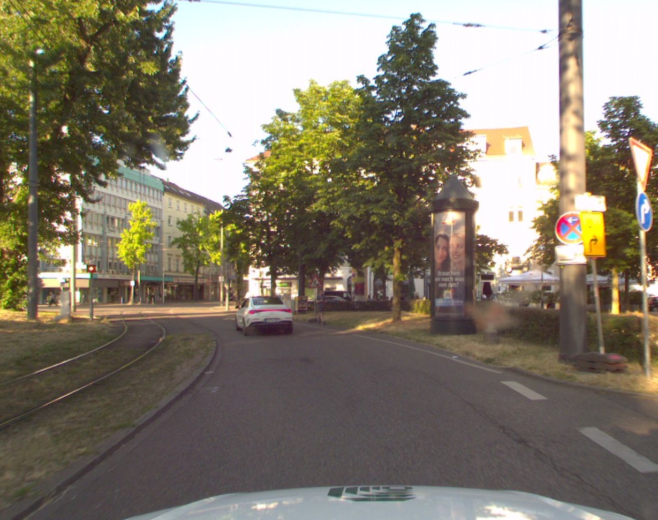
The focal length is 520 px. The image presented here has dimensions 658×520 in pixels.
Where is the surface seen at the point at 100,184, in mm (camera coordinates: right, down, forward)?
(-11479, -3719, 27519)

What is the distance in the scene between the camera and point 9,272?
27.4m

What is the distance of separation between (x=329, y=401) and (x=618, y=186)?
710 inches

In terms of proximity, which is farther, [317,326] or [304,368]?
[317,326]

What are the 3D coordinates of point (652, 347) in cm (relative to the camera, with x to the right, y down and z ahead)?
(590, 156, 896)

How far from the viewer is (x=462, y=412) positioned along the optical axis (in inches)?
249

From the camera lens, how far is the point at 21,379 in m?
9.61

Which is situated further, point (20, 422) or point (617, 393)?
point (617, 393)

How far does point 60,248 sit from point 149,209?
158ft

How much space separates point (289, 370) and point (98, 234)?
69666mm

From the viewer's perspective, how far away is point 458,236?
16.7 m

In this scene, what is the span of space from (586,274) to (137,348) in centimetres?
3358

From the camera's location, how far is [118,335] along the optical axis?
65.2 ft

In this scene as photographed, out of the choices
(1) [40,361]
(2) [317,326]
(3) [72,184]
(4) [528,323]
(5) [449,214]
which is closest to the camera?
(1) [40,361]

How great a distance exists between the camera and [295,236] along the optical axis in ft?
105

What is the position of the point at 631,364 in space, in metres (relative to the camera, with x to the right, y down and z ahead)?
(5.53, 1.88, 9.00)

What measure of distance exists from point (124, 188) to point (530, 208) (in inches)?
2186

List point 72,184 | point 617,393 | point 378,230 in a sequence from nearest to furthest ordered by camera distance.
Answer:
point 617,393, point 378,230, point 72,184

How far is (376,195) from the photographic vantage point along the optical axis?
2290 cm

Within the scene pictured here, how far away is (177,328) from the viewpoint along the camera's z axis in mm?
23785

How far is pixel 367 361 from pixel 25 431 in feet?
22.3

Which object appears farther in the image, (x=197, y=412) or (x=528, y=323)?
(x=528, y=323)

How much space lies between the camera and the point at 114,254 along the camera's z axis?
3011 inches
